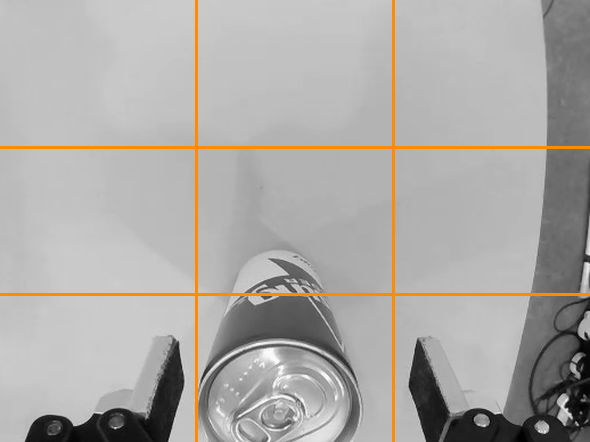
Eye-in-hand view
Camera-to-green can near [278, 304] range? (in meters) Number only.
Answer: 0.147
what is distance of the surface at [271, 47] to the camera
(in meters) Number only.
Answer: 0.230
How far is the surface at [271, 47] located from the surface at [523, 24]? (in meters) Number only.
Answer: 0.173
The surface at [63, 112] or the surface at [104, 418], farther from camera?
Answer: surface at [63, 112]
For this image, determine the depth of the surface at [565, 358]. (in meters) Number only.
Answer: 1.206
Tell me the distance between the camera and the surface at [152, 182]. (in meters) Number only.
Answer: 0.239
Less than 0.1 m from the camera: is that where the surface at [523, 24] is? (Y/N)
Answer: N
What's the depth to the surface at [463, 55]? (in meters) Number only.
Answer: 0.234
